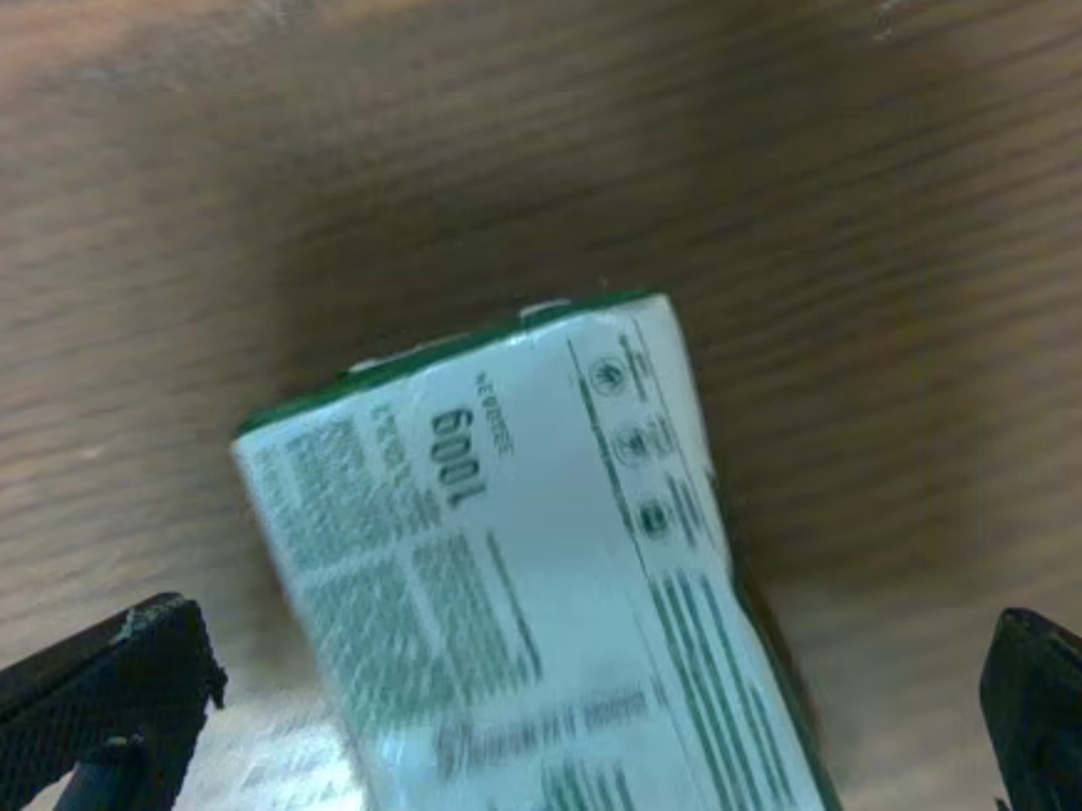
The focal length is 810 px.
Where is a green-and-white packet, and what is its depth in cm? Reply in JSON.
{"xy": [507, 591], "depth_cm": 9.0}
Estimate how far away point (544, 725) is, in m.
0.090
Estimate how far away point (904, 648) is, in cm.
12.4
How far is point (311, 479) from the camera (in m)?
0.091
